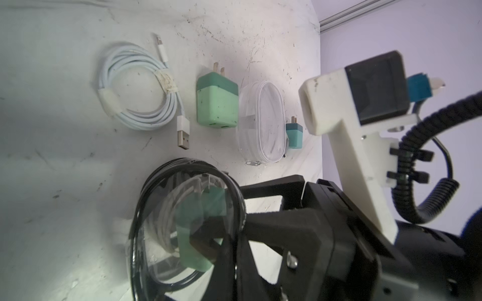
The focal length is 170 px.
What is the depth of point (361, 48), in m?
0.610
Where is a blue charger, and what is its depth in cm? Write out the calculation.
Location: (294, 136)
Endpoints: (293, 116), (295, 148)
Size in pixels = √((295 − 293)² + (148 − 116)²) = 32 px
Physical size ≈ 6.6 cm
Depth = focal length × physical size / size in pixels = 170 × 6.6 / 32 = 35.1 cm
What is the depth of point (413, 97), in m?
0.088
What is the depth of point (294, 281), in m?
0.087
